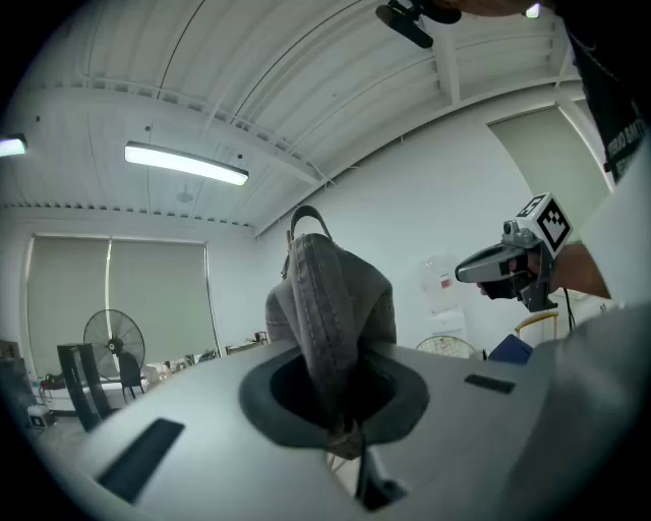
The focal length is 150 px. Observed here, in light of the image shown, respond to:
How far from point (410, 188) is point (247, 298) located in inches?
122.22

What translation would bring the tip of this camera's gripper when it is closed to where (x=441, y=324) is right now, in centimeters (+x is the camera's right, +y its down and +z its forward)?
(96.2, 48.8, 95.1)

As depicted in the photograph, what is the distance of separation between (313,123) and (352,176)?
2.691ft

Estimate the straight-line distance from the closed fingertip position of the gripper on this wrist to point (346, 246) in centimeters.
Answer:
182.8

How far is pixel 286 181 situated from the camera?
207.9cm

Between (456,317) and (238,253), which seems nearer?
(456,317)

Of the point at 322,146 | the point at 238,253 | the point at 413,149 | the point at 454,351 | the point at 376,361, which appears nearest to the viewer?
the point at 376,361

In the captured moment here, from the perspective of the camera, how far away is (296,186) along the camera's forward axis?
2.24 meters

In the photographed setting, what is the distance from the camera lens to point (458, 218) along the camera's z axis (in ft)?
3.71

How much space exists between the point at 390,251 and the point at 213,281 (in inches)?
111.32

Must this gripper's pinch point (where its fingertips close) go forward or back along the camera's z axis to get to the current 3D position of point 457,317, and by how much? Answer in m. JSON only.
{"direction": "forward", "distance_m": 0.862}

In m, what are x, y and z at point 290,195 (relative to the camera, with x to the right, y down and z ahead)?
(-0.586, -1.034, 2.331)

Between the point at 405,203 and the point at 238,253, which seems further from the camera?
the point at 238,253

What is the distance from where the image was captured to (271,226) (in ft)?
9.87

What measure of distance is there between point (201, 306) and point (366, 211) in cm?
298.8

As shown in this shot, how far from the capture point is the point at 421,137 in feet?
4.28

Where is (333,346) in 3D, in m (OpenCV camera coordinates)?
(0.003, 0.043, 0.069)

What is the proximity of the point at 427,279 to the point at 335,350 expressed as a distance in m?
1.47

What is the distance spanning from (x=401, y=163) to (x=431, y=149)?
38.0 cm

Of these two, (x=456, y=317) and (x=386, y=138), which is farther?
(x=386, y=138)

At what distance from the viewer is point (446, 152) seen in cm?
115.8

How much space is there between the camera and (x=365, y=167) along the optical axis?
1753mm

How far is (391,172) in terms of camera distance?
1.56 meters

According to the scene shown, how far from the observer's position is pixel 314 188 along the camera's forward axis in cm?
210.6

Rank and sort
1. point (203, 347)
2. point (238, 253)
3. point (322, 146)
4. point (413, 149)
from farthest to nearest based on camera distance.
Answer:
point (238, 253)
point (203, 347)
point (322, 146)
point (413, 149)

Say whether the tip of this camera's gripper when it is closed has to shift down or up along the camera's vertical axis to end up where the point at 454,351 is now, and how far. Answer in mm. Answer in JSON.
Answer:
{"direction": "down", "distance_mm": 669}

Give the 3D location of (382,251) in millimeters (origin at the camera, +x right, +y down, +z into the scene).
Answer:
(612, -89, 1615)
